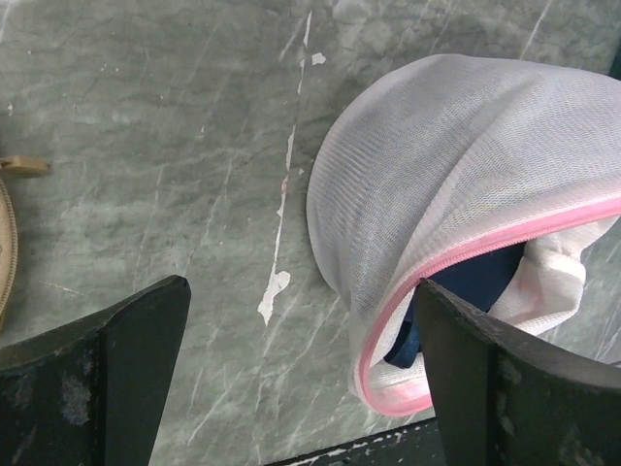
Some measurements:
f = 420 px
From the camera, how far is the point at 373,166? 19.3 centimetres
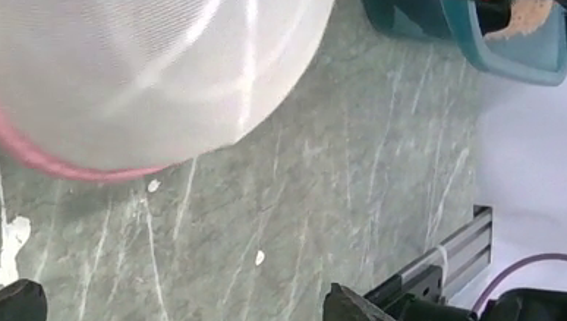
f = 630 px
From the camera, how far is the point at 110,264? 28.4 centimetres
